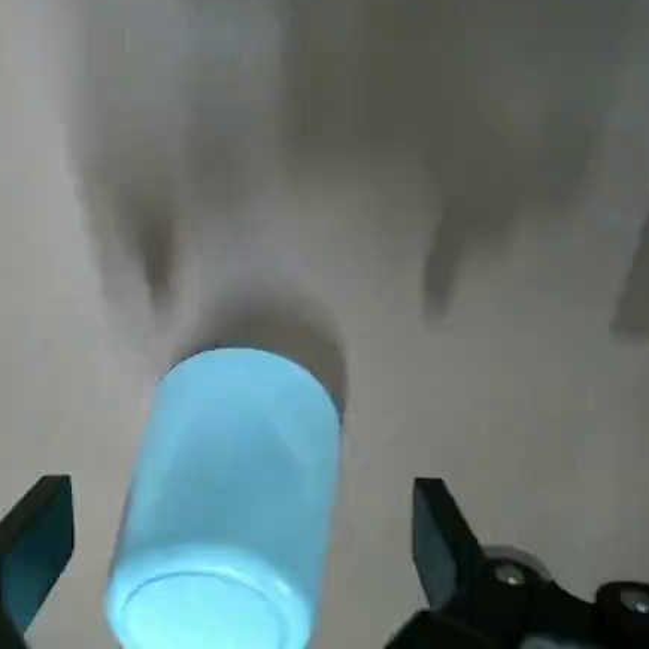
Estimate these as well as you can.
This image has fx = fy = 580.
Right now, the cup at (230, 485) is 0.005m from the gripper tips.
